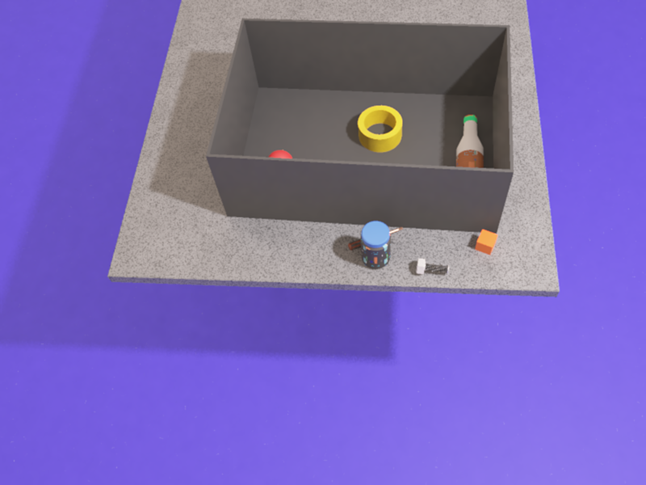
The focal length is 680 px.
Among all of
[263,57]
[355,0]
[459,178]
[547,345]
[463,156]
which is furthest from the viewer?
[547,345]

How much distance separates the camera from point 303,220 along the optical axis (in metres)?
1.511

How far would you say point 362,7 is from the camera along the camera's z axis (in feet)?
6.109

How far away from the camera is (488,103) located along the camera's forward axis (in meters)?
1.648

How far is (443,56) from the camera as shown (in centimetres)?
156.7

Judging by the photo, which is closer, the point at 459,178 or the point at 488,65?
the point at 459,178

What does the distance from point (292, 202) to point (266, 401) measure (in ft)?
3.130

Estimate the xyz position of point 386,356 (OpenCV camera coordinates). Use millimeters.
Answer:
(210, 376, 2237)

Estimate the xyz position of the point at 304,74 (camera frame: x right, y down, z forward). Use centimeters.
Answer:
(-4.5, -41.5, 167.3)

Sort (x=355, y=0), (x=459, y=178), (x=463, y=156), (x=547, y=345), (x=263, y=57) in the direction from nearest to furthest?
(x=459, y=178) → (x=463, y=156) → (x=263, y=57) → (x=355, y=0) → (x=547, y=345)

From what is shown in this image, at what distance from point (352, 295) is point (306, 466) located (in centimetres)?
59.9

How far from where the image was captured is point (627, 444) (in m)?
2.036

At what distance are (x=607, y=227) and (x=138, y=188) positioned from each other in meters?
1.678

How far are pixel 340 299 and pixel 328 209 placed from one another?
935 mm

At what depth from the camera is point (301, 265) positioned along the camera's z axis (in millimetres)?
1458

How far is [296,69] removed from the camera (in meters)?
1.660

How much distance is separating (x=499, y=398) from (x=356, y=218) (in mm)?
982

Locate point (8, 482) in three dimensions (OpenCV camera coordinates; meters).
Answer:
(-0.984, 0.749, 2.115)

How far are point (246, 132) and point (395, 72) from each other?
0.387m

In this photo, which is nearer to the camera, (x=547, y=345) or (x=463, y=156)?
(x=463, y=156)

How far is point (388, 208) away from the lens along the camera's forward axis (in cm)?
143.2

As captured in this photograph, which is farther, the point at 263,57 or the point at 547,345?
the point at 547,345

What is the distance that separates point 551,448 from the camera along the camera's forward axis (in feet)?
6.717
